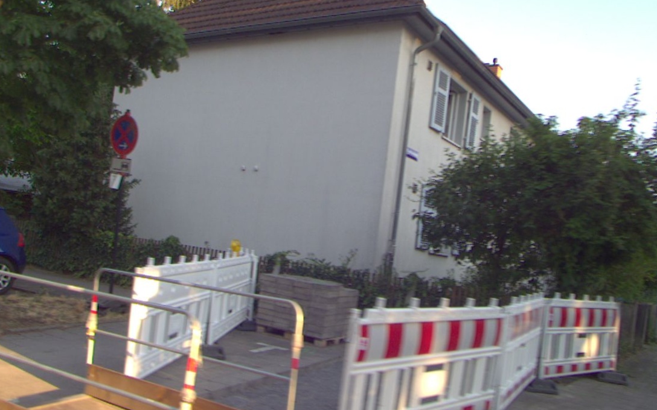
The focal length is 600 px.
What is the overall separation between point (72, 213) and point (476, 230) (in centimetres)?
974

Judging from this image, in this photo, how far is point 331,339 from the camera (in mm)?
8361

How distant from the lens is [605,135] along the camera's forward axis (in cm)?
796

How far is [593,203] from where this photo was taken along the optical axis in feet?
26.4

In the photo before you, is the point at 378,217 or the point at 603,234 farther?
the point at 378,217

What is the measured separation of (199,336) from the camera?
680cm

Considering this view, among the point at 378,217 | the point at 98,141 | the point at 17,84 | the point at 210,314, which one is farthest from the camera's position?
the point at 98,141

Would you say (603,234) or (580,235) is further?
(603,234)

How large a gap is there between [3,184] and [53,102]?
17536mm

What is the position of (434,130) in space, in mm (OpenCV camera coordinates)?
(2345, -1570, 13261)

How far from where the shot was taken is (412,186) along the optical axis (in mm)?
12621

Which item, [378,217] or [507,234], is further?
[378,217]

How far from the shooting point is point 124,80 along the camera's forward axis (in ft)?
28.0

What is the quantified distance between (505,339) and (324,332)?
3445 millimetres

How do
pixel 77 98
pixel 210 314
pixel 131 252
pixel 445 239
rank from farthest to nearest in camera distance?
pixel 131 252, pixel 445 239, pixel 77 98, pixel 210 314

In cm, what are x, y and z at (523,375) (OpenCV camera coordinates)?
(213, 180, 633)

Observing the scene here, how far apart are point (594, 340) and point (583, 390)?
100 cm

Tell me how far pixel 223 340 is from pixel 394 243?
509cm

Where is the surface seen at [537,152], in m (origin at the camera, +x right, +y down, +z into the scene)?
(3.02, -0.72, 8.60)

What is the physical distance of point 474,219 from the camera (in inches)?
336

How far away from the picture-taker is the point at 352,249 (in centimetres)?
1193

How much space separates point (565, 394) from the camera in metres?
7.23

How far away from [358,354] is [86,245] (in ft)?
26.2
